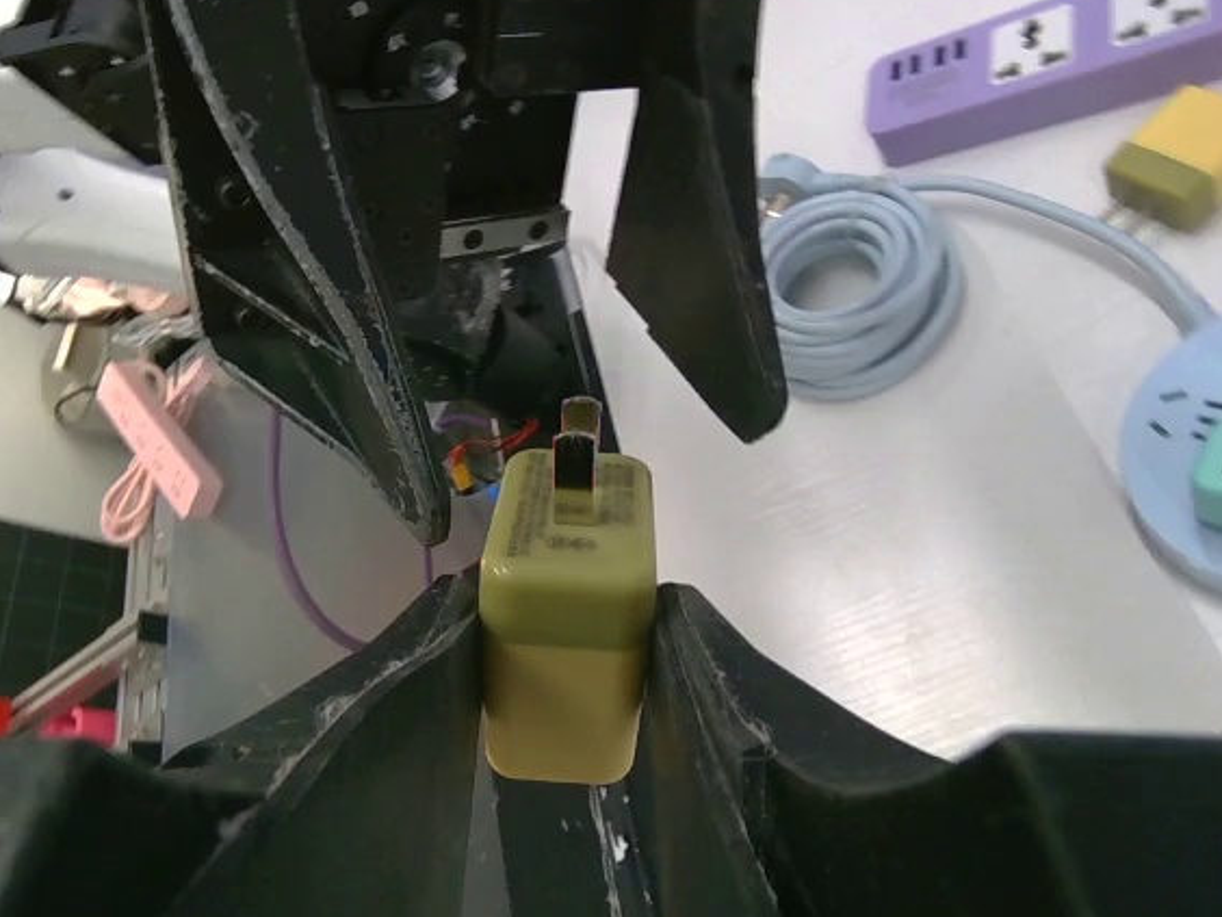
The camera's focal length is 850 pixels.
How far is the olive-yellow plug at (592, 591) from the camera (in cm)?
12.1
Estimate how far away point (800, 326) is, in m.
0.402
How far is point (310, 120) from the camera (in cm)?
14.6
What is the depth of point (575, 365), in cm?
54.6
